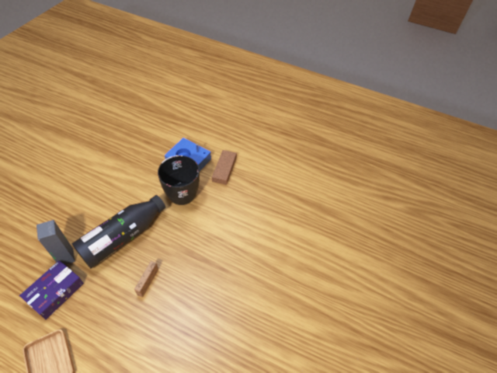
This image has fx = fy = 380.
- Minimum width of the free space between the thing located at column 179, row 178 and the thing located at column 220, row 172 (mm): 32 millimeters
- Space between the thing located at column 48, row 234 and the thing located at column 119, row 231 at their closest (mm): 6 millimeters
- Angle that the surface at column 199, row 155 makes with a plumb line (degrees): 86 degrees
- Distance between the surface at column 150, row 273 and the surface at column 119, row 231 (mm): 88 millimeters
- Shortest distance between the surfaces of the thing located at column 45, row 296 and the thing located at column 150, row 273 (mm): 90 millimeters
